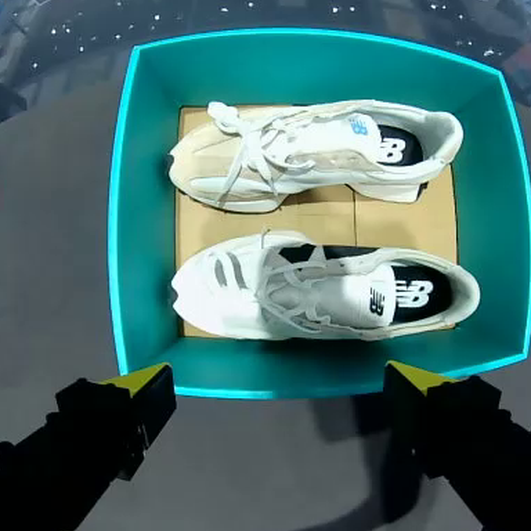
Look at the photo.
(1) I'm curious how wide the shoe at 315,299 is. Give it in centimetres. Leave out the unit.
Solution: 7.9
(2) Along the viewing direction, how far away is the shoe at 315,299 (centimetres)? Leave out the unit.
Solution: 23.6
